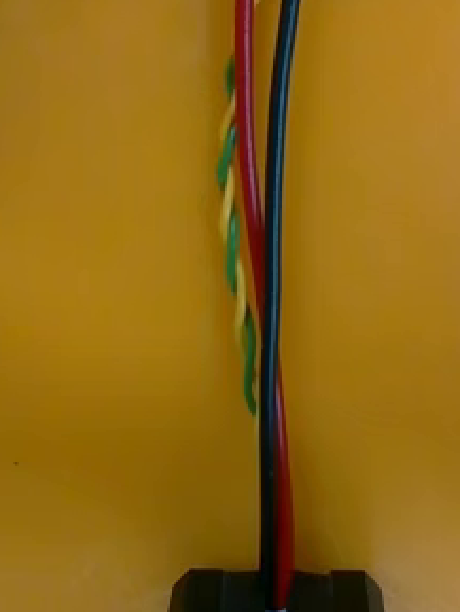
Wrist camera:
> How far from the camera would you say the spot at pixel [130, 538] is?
about 4.2in
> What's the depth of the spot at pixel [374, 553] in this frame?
about 4.2in
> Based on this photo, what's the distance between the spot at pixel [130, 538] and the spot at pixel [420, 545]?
about 1.4in
